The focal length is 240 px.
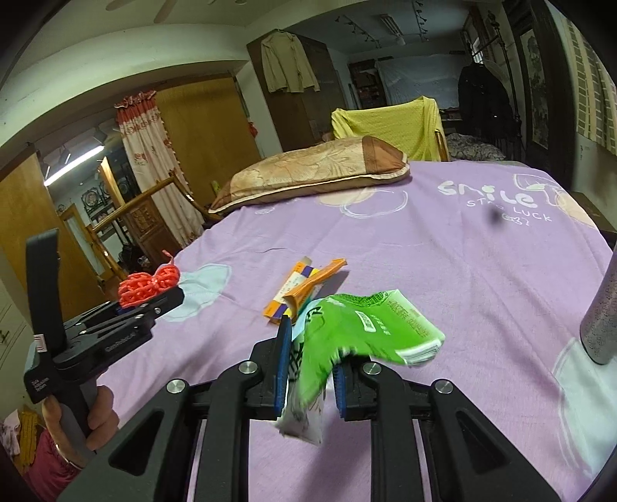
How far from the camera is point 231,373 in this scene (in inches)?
2.88

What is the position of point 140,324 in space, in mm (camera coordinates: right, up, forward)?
(-117, -42, 132)

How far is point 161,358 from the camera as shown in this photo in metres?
0.272

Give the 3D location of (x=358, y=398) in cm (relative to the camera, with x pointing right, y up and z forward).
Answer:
(1.6, -4.3, 6.7)

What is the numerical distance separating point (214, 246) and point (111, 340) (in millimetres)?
435

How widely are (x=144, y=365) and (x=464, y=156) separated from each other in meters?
2.656

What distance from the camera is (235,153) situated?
2.222 meters

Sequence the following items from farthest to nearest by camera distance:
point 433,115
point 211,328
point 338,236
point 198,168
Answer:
point 198,168 → point 433,115 → point 338,236 → point 211,328

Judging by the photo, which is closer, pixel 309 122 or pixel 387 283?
pixel 387 283

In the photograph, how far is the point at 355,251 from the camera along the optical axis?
34.9 centimetres

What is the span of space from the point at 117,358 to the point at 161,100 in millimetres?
2245

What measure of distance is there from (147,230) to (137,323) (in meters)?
1.064

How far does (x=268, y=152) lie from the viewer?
2.488m

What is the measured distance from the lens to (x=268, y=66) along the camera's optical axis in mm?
1718

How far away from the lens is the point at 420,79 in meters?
3.117

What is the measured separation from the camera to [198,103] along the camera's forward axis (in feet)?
5.579

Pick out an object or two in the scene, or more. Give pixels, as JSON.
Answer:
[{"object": "green-and-white packet", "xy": [363, 328]}]

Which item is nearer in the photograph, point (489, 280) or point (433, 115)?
point (489, 280)
